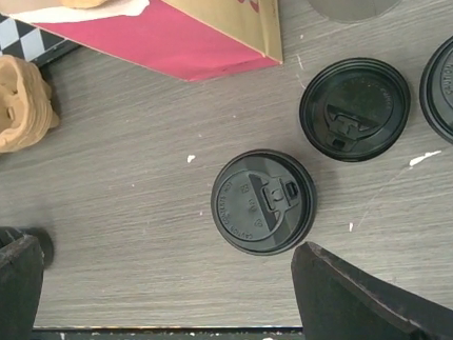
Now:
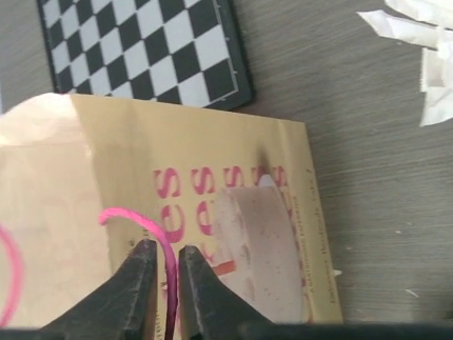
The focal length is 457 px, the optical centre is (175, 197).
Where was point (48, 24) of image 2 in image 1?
out of view
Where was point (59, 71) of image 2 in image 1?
out of view
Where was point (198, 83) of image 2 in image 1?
hidden
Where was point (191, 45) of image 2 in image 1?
out of view
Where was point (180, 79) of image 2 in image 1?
hidden
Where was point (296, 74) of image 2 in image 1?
hidden
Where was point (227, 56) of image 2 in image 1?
out of view
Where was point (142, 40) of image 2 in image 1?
out of view
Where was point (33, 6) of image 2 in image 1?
out of view
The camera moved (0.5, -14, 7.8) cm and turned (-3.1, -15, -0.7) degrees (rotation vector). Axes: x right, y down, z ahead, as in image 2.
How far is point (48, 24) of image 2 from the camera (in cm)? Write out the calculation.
Match in image 1: out of view, so can't triangulate
Depth ≈ 66.2 cm
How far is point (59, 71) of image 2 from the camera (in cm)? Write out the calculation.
Match in image 1: out of view, so can't triangulate
Depth ≈ 65.3 cm
